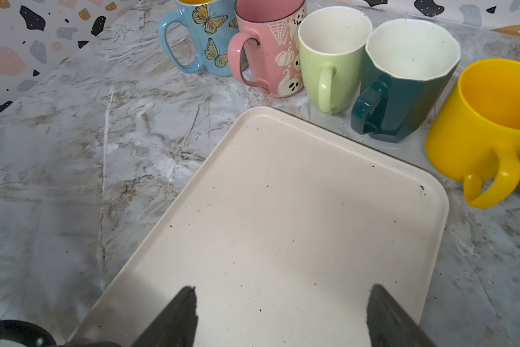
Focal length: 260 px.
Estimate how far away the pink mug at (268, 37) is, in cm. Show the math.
Actual size ≈ 7.5 cm
Edges: (233, 36), (296, 39)
Size in the image = sqrt((296 - 233)^2 + (39 - 36)^2) = 63 px
Depth = focal length * actual size / size in the image = 260 * 7.5 / 63 = 31.0 cm
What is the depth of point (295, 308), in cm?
24.2
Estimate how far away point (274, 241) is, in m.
0.276
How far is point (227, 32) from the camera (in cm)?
35.9
